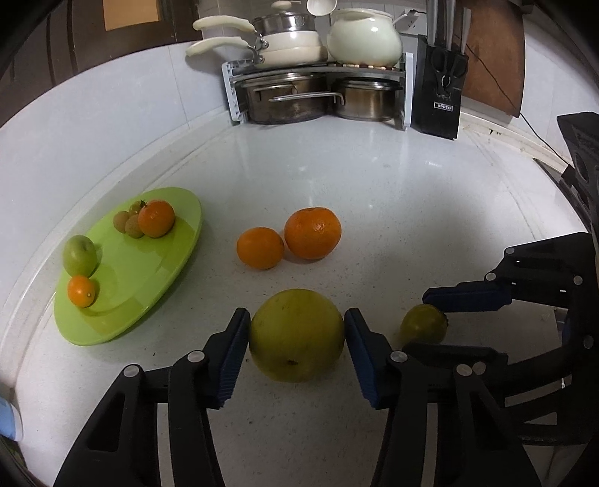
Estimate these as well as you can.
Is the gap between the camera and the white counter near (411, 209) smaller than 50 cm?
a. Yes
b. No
a.

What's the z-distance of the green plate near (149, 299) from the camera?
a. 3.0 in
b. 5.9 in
b.

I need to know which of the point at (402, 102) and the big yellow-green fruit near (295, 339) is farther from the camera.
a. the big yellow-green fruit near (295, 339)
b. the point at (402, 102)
b.

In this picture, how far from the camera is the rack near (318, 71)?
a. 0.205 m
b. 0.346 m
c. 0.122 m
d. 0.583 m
b.

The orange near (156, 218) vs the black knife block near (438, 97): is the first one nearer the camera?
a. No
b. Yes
b.

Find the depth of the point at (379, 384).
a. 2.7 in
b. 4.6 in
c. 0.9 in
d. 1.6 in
a.

